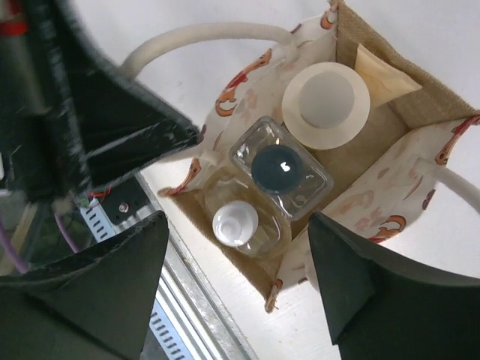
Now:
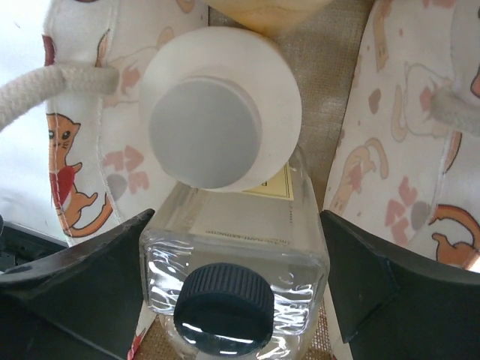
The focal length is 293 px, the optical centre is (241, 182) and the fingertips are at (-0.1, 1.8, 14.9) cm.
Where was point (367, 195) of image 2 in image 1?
[348, 215]
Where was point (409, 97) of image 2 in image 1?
[403, 170]
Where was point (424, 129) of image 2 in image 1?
[404, 183]
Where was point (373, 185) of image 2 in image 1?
[356, 211]
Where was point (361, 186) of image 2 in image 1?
[347, 212]
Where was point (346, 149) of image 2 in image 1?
[348, 194]
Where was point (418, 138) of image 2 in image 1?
[397, 187]
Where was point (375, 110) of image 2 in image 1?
[380, 177]
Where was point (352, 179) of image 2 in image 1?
[342, 209]
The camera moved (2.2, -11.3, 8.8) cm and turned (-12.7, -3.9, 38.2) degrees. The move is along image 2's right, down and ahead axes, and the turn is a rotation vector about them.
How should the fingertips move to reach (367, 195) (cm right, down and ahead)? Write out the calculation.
Same point in image 1: (348, 215)
Lens distortion: small
Without the rotation = (348, 215) rotated by (12.7, 3.9, -38.2) degrees = (349, 70)
Shift in y = 70 − 195 = -125 px
Pixels from centre = 70 − 182 = -112 px
Depth = (focal length × move down − pixels from centre × move ahead) / shift = (293 × (-11.3) − (-112) × 8.8) / (-125) = (-3310.9 − (-985.6)) / (-125) = -2325.3 / (-125) = 18.6 cm
Right of the camera = (x − centre x) × depth / focal length = (367 − 241) × 18.6 / 293 = 8.0 cm
Down from the camera = (y − centre y) × depth / focal length = (195 − 182) × 18.6 / 293 = 0.8 cm
From the fingertips = (right, down, depth) − fingertips = (8.0, 0.8, 18.6) − (-0.1, 1.8, 14.9) = (8.1, -1.0, 3.7) cm
Between the fingers? no
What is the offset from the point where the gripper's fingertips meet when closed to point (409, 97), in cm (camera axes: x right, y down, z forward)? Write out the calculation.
Same point in image 1: (403, 170)
Lens distortion: small
Without the rotation = (403, 170) rotated by (12.7, 3.9, -38.2) degrees = (372, -12)
Shift in y = -12 − 97 = -109 px
Pixels from centre = -12 − 182 = -194 px
Depth = (focal length × move down − pixels from centre × move ahead) / shift = (293 × (-11.3) − (-194) × 8.8) / (-109) = (-3310.9 − (-1707.2)) / (-109) = -1603.7 / (-109) = 14.7 cm
Right of the camera = (x − centre x) × depth / focal length = (409 − 241) × 14.7 / 293 = 8.4 cm
Down from the camera = (y − centre y) × depth / focal length = (97 − 182) × 14.7 / 293 = -4.3 cm
From the fingertips = (right, down, depth) − fingertips = (8.4, -4.3, 14.7) − (-0.1, 1.8, 14.9) = (8.5, -6.1, -0.2) cm
Between the fingers? no
